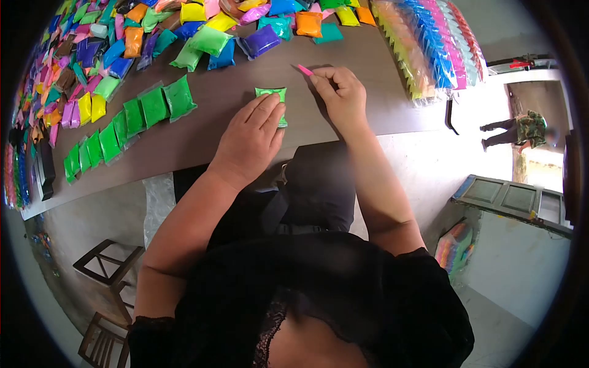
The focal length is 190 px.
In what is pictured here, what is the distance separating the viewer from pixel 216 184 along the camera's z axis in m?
0.252

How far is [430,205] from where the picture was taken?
1.237 metres

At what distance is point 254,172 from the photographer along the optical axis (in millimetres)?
268

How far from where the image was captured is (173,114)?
0.832ft

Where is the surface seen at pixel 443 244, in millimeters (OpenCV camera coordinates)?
(1425, 626, 1261)

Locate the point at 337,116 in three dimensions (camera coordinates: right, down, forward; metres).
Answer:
(0.073, -0.096, 0.280)

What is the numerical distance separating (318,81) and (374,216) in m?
0.247

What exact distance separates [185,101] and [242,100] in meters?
0.098

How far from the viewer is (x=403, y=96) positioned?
13.95 inches

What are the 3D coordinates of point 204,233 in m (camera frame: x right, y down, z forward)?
(-0.126, 0.081, 0.243)

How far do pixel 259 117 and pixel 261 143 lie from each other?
1.43 inches

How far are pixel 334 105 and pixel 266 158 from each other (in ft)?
0.431

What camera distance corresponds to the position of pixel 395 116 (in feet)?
1.175

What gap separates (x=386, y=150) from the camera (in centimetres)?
109.3

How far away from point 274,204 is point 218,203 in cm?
9.6

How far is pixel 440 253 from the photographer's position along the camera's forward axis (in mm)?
1312

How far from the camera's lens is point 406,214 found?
11.13 inches
